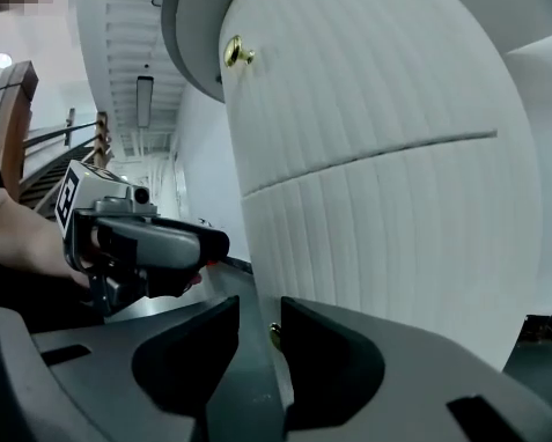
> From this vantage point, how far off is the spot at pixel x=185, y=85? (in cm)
Approximately 205.8 cm
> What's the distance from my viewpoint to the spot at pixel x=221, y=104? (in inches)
Approximately 49.2 in
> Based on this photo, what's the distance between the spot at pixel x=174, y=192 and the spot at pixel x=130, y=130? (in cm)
Approximately 165.4 cm
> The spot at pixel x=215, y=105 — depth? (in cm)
Approximately 133.8 cm
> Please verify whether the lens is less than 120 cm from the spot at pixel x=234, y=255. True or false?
False
